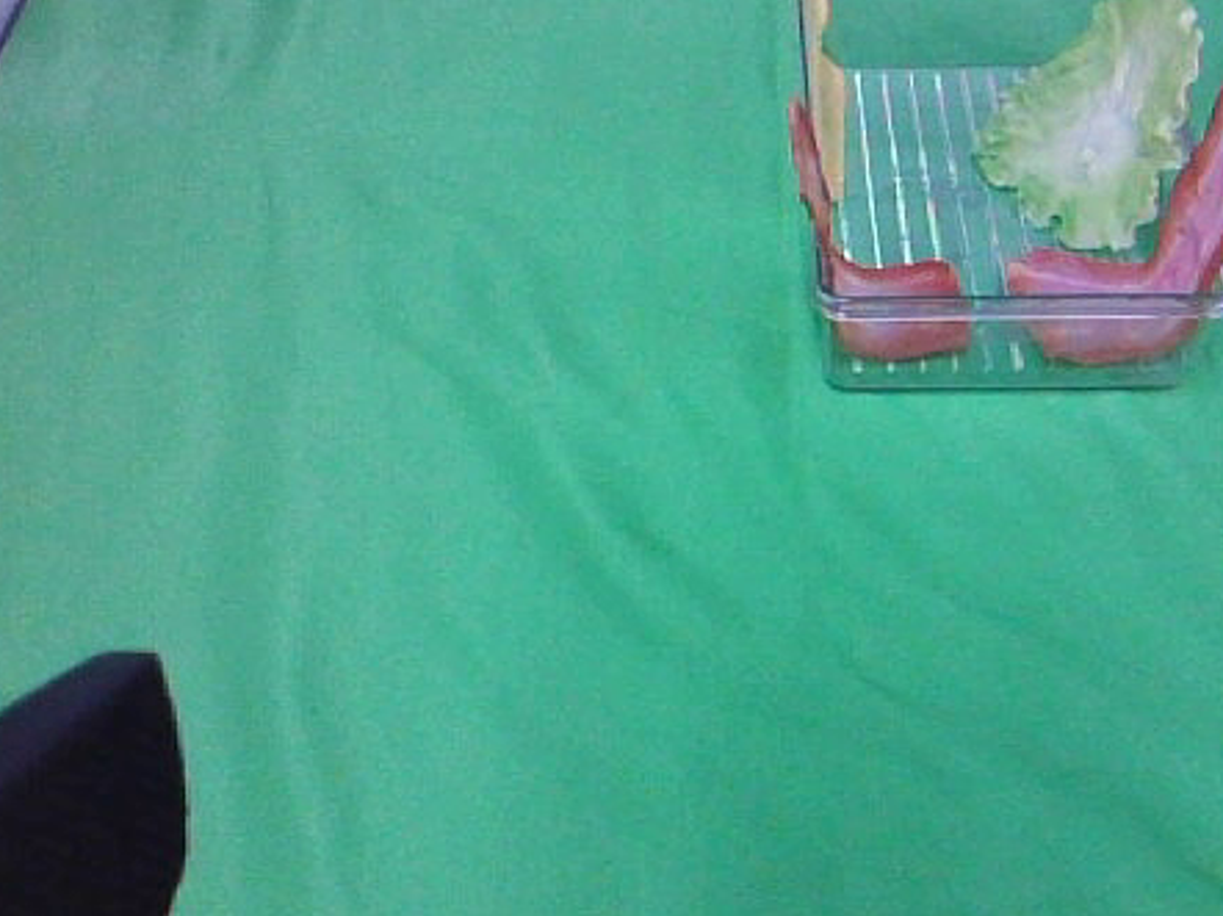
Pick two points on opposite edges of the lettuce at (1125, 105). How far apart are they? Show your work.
True size ≈ 8.9 cm
Edge pixels: (1027, 217), (1197, 24)
Size in pixels = √((1197 − 1027)² + (217 − 24)²) = 257 px
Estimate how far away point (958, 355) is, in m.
0.46
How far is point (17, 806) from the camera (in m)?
0.09
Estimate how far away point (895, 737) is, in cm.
38.2
